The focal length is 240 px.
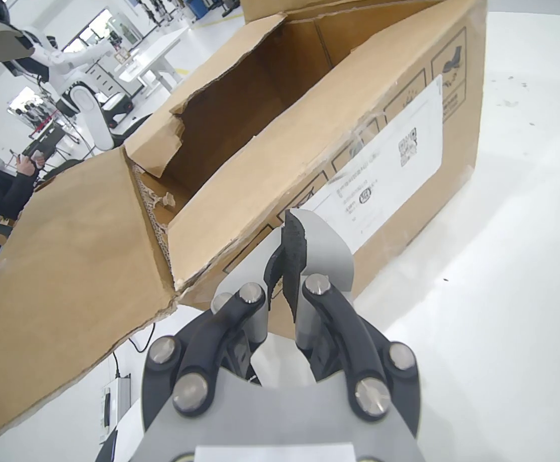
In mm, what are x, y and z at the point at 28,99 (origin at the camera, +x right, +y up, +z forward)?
(-4352, 2262, 3853)

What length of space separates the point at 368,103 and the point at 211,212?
4.29 inches

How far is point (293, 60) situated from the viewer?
284 mm

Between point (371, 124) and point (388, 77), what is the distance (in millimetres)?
27

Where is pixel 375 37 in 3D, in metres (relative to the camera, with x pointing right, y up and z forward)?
(0.066, 0.135, 0.159)

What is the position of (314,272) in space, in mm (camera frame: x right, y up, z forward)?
(12, -16, 94)

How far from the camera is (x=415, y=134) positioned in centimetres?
14.9

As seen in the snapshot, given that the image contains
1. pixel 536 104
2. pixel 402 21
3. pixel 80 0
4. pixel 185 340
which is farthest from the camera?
pixel 80 0

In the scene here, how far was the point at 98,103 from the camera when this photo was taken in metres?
1.753

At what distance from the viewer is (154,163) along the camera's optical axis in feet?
0.829

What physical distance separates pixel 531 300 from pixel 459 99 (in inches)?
6.11

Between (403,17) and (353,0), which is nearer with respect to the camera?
(403,17)

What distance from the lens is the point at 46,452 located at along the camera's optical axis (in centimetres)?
120.6

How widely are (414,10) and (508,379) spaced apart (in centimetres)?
26.0

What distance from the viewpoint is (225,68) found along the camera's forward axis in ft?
0.763

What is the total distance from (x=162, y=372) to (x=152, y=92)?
16.177 ft

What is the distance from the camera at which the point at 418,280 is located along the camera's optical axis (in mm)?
208

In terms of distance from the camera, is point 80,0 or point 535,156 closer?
point 535,156

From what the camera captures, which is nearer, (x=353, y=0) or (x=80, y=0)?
(x=353, y=0)

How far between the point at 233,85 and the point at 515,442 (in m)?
0.426

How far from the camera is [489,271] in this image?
0.604 feet

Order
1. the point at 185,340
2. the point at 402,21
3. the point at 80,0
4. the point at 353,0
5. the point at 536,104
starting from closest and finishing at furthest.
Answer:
1. the point at 185,340
2. the point at 402,21
3. the point at 353,0
4. the point at 536,104
5. the point at 80,0

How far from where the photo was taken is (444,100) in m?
0.147
